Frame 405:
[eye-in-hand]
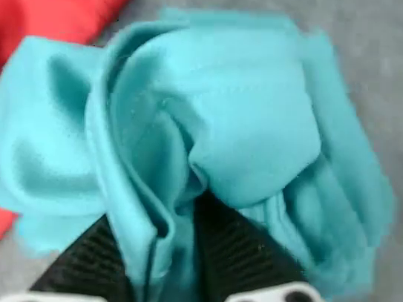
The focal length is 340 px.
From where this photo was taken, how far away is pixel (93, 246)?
3.8 inches
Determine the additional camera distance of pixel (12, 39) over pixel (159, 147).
1.3 inches
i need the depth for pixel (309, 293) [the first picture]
3.0 inches
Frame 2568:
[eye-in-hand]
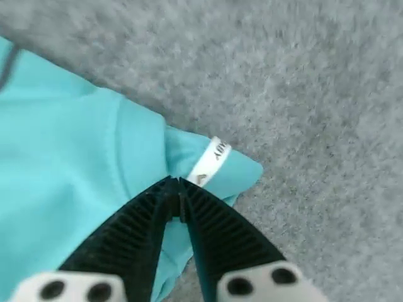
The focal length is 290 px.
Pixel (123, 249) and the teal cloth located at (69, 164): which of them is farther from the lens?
the teal cloth located at (69, 164)
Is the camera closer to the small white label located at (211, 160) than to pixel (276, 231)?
yes
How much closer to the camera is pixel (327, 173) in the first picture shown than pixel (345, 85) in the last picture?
1.7 inches
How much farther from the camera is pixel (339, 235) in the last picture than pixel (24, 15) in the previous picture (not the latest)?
2.0 inches
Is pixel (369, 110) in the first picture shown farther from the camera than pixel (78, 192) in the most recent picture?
yes
